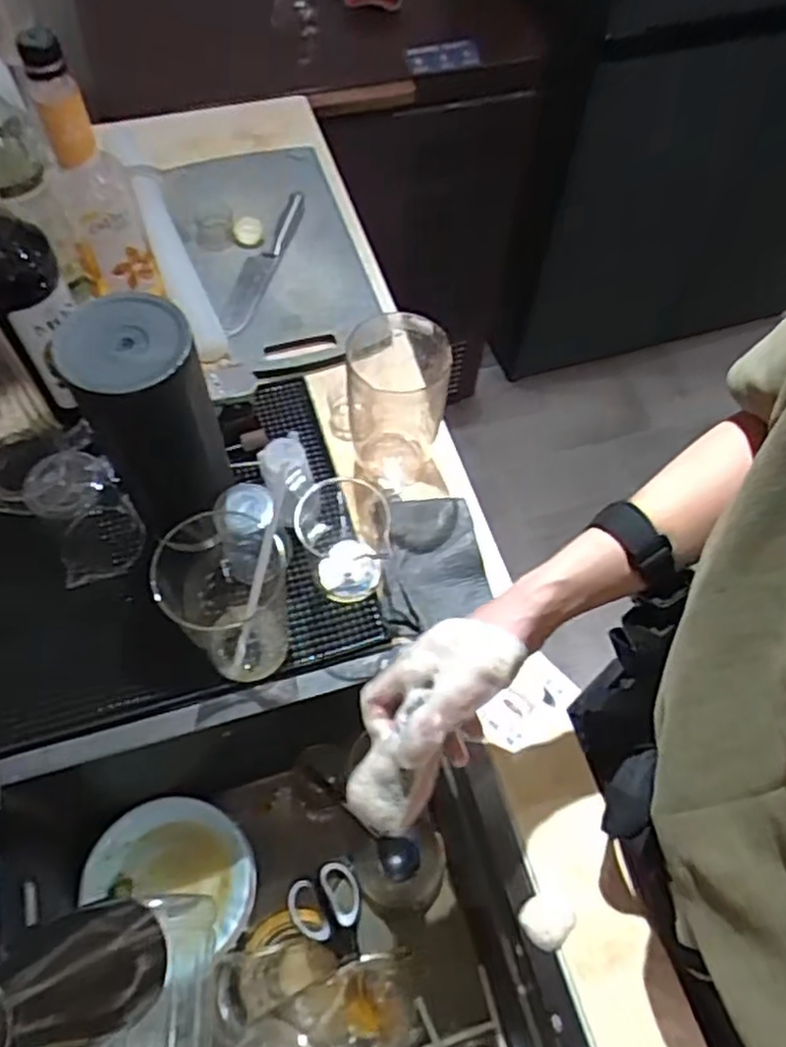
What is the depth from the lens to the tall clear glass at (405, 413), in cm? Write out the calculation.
Edge pixels: (398, 312), (398, 492)
True size parallel to the image plane ≈ 16.3 cm
Size in pixels = 492 − 312 = 180 px
Focal length ≈ 730 px
Depth = focal length × true size / size in pixels = 730 × 16.3 / 180 = 66.1 cm
